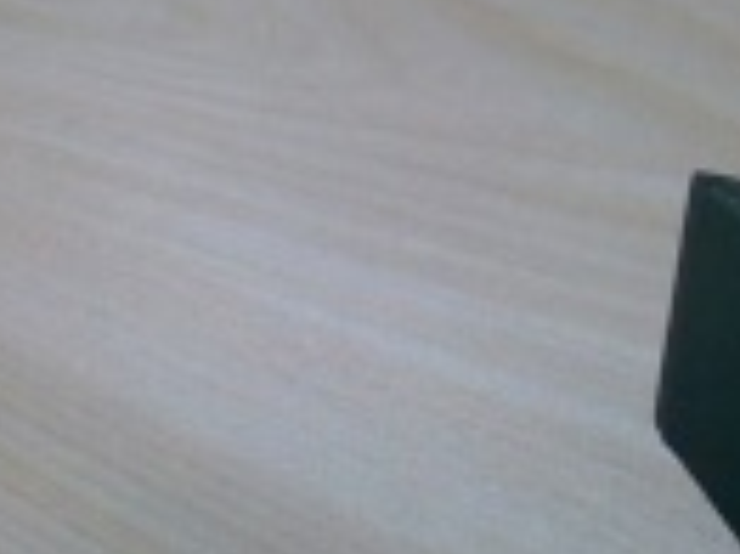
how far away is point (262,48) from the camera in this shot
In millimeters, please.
That's 208 mm.
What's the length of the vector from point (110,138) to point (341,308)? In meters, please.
approx 0.054 m
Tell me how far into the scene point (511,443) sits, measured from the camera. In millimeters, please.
About 156 mm from the camera.
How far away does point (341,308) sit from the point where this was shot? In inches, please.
Its depth is about 6.8 in.
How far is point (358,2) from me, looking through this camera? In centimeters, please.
Roughly 21.3 cm.
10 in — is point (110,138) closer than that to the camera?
yes
